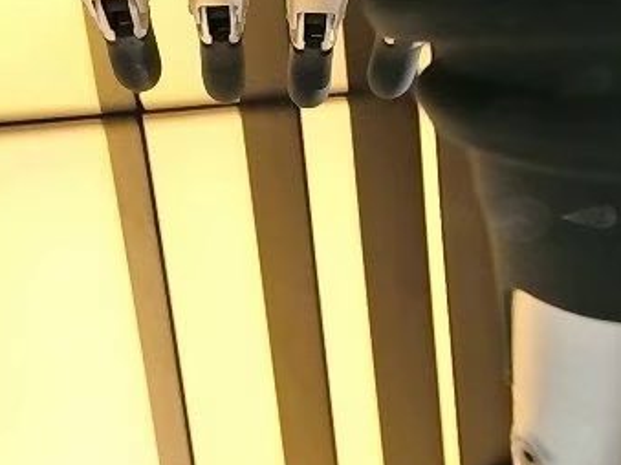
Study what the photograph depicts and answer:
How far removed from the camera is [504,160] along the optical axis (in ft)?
0.202

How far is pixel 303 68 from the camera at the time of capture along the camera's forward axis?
15.0cm

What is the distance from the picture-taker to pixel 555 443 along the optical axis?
0.081 metres

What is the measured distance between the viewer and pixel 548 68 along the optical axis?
50 millimetres

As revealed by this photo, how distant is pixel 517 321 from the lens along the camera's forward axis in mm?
76

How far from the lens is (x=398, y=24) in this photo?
0.183 ft

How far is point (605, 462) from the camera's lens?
0.079 meters

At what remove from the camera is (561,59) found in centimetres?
5.0
